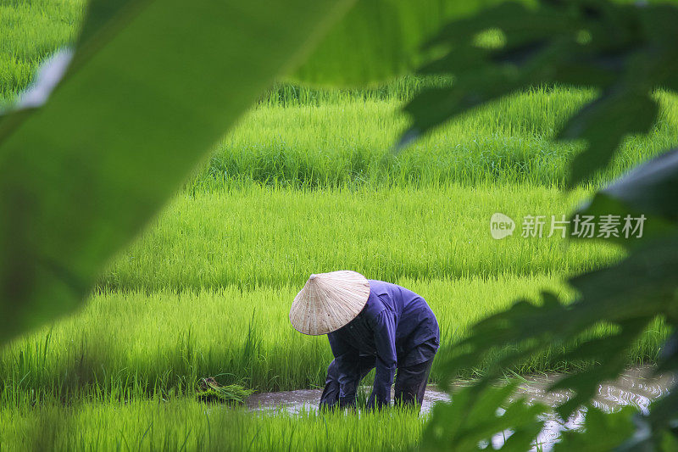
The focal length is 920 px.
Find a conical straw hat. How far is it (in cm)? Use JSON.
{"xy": [329, 302], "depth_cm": 485.8}
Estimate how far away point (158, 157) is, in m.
2.22
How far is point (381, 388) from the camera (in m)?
5.09
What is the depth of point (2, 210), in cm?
219.8
